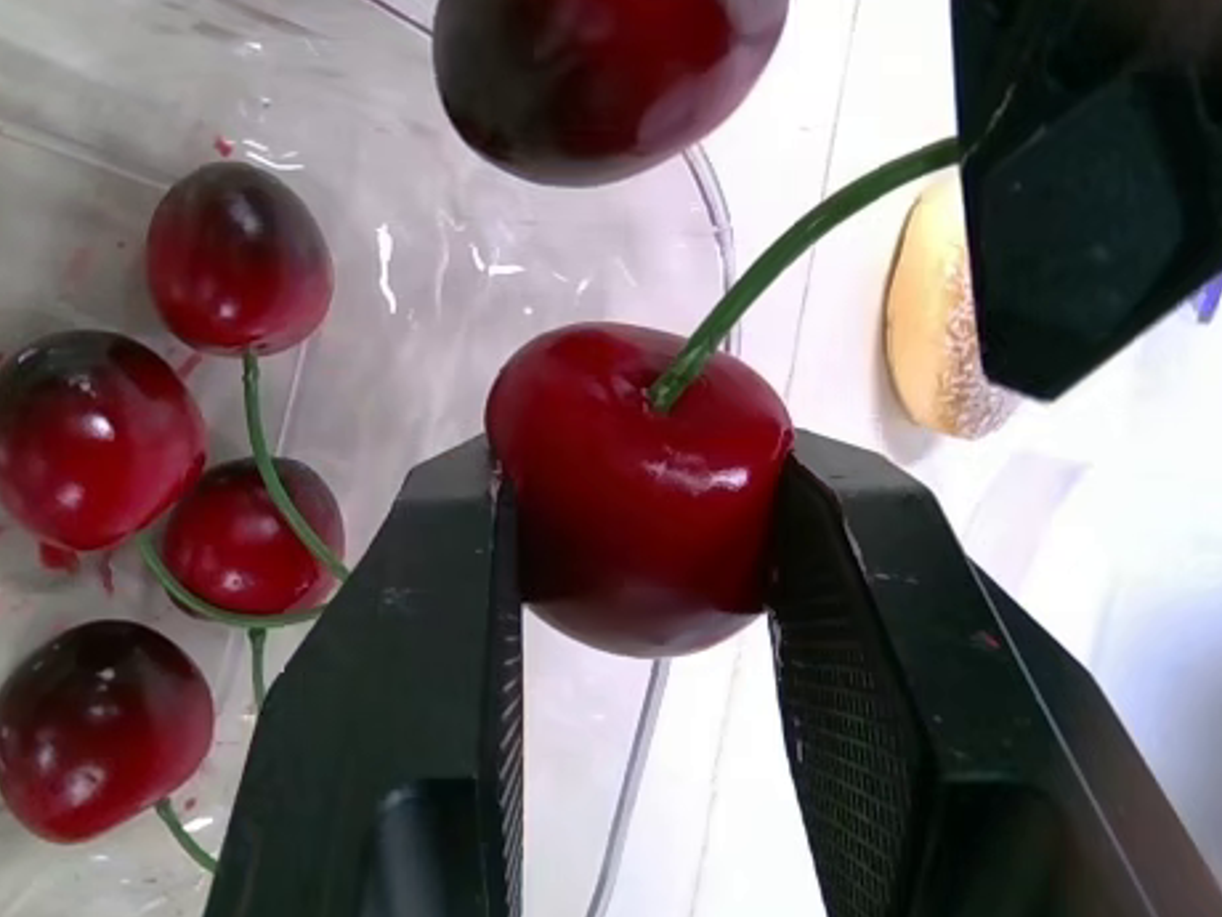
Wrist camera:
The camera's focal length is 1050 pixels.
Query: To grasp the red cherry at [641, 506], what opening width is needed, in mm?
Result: 23 mm
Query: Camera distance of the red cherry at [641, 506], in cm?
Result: 8 cm
